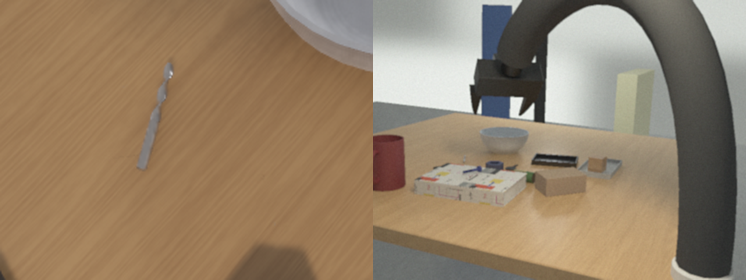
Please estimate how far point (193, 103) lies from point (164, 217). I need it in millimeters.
61 mm.
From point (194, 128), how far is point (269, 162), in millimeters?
43 mm.
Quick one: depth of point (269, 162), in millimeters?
269 mm.
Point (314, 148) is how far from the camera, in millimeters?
266 mm.
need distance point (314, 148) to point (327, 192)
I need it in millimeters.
24 mm.
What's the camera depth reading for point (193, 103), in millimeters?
290 mm.
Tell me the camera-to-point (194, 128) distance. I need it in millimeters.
284 mm.
